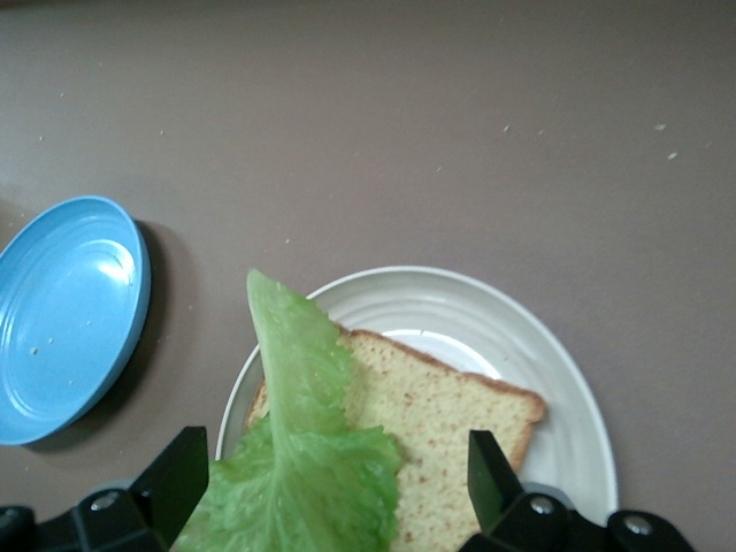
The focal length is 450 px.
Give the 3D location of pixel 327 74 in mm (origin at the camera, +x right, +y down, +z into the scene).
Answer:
(-35, -165, 358)

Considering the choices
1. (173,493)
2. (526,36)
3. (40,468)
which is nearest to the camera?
(173,493)

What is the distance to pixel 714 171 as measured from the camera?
226 millimetres

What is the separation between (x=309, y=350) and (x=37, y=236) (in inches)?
13.03

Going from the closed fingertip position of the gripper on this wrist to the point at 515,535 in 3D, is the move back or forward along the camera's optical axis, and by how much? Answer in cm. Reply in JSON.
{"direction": "back", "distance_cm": 7.1}

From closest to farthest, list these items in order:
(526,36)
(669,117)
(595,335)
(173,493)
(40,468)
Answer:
(173,493) → (595,335) → (669,117) → (526,36) → (40,468)

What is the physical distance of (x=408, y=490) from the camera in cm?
21.0

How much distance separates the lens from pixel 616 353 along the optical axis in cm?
21.5

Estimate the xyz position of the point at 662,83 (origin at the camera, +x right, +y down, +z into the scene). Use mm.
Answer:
(167, -111, 252)

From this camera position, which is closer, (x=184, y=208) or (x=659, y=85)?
(x=659, y=85)

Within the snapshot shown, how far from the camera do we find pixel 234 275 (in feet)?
1.06

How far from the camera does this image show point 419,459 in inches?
8.36

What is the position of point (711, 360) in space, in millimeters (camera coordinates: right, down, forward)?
(155, 38, 201)

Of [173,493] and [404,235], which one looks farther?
[404,235]

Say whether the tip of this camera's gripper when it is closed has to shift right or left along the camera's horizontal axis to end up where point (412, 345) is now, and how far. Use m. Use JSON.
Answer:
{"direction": "right", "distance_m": 0.033}

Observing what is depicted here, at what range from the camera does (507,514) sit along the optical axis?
0.10 m

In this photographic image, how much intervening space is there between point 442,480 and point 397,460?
0.02 meters

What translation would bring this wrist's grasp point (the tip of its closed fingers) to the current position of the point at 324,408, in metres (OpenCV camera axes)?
(-0.012, 0.004, 0.052)

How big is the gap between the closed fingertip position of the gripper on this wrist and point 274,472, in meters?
0.06

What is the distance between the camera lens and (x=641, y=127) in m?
0.25

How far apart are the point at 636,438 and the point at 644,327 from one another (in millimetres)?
53

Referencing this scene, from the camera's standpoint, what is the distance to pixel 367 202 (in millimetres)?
301

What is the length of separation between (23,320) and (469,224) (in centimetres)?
38.5

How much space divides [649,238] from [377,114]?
0.641 ft

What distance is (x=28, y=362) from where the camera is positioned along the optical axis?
1.188ft

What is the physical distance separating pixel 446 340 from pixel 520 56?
0.653 ft
